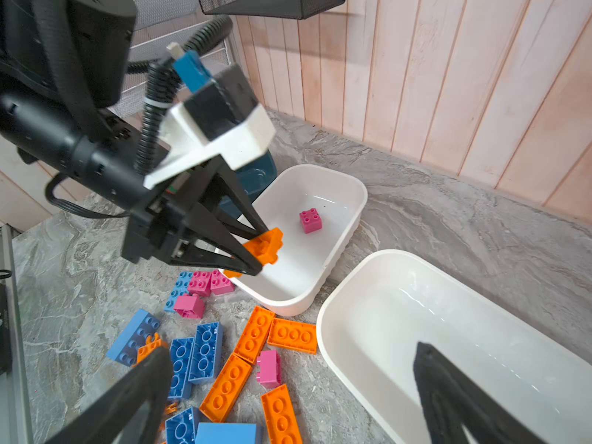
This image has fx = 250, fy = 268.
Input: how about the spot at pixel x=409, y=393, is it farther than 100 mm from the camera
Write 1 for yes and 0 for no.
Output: 1
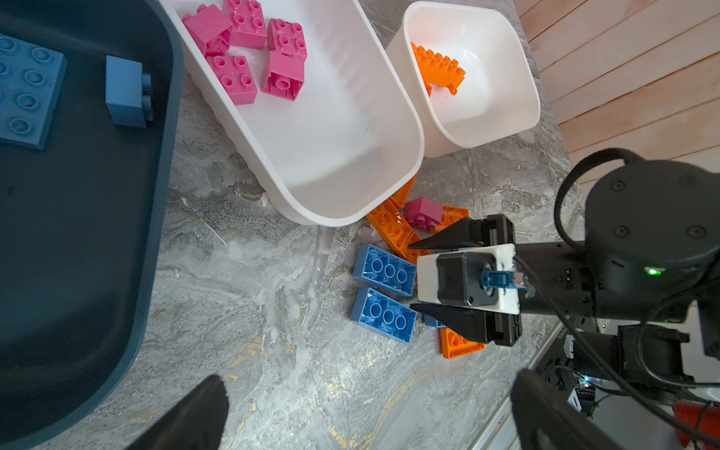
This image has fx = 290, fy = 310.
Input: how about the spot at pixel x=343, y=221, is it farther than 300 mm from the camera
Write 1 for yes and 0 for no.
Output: 0
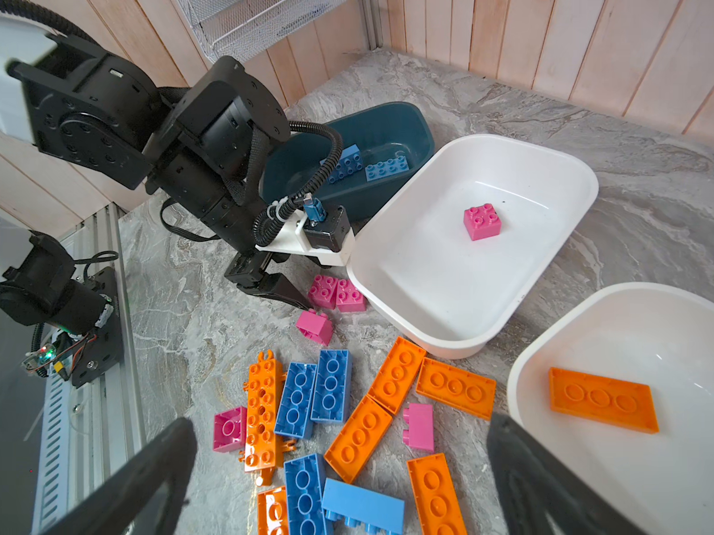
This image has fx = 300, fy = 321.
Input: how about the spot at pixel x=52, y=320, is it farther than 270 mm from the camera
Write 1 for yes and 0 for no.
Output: 1
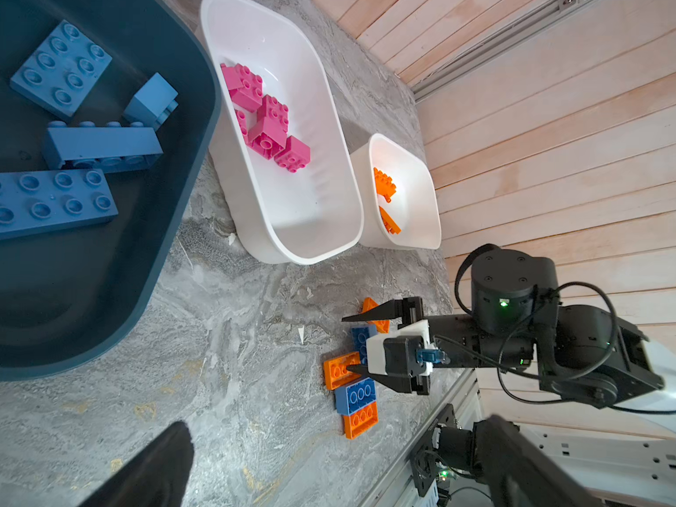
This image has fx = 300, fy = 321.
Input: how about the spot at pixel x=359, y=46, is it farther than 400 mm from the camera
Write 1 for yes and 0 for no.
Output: 1
